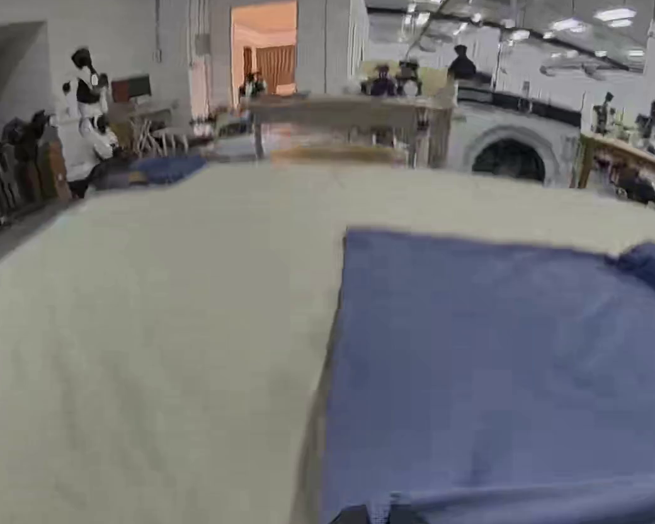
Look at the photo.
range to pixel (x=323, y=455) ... 199 millimeters
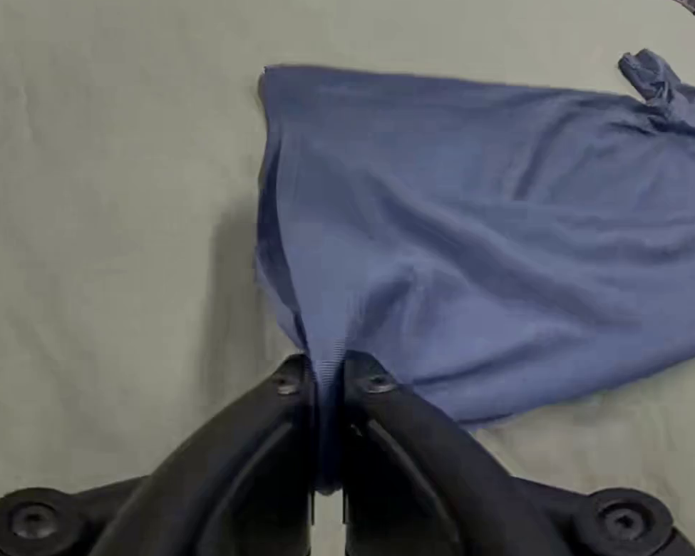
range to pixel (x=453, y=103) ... 318 millimeters
